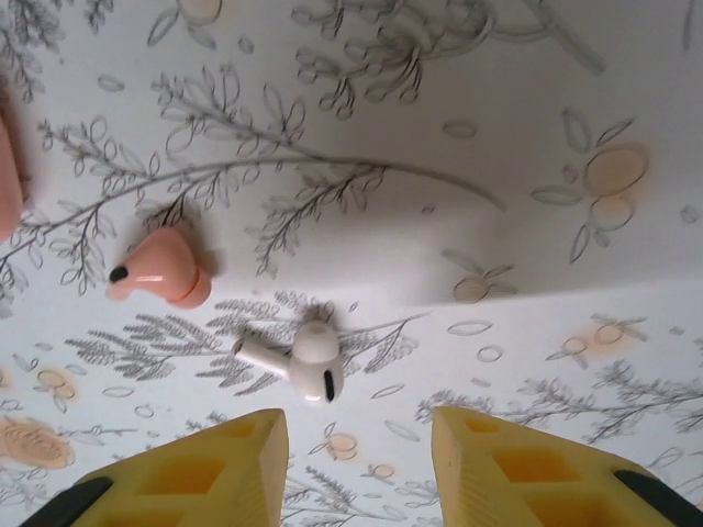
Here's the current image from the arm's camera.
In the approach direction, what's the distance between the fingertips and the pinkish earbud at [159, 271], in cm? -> Approx. 2.3 cm
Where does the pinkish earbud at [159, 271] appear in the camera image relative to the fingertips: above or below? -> Above
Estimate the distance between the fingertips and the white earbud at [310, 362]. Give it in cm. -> Approx. 3.1 cm
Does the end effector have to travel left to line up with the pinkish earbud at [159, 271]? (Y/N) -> Y
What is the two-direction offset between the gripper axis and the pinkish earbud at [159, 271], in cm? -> Left: 4.8 cm; up: 2.7 cm
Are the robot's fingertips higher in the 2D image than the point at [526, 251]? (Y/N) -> N
